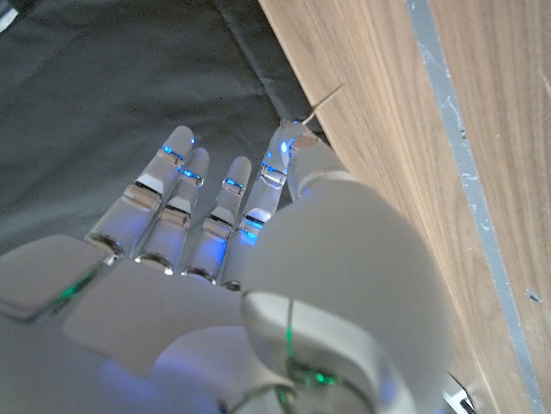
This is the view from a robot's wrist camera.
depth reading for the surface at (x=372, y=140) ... 14.6 inches
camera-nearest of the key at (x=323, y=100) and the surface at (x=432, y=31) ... The surface at (x=432, y=31)
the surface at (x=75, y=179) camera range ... 15.0 inches
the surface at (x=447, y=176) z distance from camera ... 11.6 inches
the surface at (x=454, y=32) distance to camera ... 7.7 inches
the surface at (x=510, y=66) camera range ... 7.2 inches
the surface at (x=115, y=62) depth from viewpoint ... 14.2 inches
